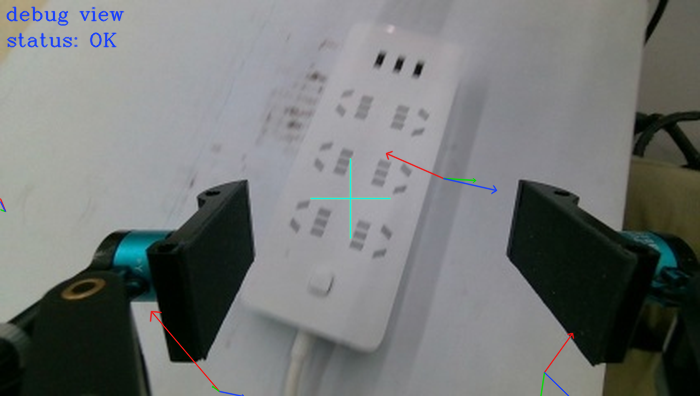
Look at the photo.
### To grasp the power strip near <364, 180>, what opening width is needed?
84 millimetres

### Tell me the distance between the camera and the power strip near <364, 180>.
226 millimetres

